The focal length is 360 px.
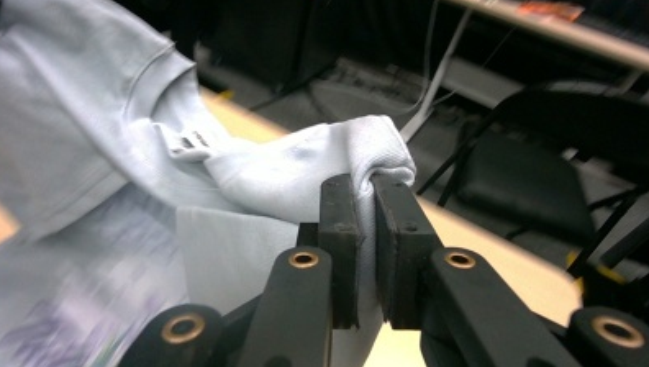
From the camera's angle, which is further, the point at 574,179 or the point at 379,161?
the point at 574,179

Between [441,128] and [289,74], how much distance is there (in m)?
1.010

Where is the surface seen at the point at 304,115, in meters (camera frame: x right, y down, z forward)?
(-0.114, -0.381, 1.992)

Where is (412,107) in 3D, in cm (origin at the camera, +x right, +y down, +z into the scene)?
(58.9, -51.2, 238.0)

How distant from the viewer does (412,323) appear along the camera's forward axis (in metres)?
0.082

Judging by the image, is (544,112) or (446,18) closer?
(544,112)

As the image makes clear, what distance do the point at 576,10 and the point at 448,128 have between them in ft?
2.924

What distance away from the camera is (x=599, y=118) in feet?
2.948

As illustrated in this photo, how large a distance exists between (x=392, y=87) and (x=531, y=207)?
163.3 cm

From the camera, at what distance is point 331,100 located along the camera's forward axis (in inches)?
87.00

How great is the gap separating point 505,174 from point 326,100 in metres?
1.294

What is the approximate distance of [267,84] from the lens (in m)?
2.086

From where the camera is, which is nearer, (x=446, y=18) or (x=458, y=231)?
(x=458, y=231)

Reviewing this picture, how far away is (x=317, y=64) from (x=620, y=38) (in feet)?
4.977

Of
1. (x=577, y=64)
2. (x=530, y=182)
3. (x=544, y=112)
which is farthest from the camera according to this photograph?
(x=577, y=64)

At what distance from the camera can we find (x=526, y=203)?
1041 mm

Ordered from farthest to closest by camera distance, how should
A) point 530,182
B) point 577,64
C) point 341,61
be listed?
point 341,61, point 577,64, point 530,182

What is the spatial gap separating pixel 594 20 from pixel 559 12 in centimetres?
21.2

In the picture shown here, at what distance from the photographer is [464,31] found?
2.013 meters

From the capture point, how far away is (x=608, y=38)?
4.913 ft

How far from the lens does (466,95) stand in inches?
83.08

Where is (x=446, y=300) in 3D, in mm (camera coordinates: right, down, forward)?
(22, 21, 65)

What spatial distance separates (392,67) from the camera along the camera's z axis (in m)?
2.375
